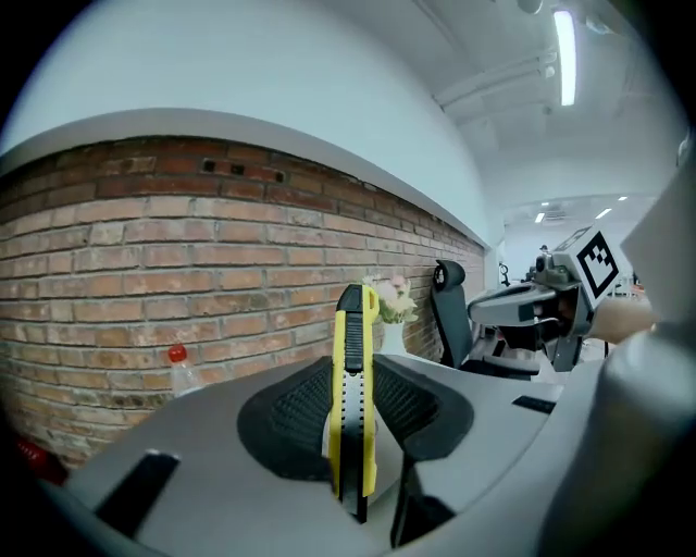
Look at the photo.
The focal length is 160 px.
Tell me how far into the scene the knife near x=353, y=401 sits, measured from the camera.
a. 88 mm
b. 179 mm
a

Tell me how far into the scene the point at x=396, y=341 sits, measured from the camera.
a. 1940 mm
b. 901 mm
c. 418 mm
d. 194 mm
c

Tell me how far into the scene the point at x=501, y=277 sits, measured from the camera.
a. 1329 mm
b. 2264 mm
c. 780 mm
b

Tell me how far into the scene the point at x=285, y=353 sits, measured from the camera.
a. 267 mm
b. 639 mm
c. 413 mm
c

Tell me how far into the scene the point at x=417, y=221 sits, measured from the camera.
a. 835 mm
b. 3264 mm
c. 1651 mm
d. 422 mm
a

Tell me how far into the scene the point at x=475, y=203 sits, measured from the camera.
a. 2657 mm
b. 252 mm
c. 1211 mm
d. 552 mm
c

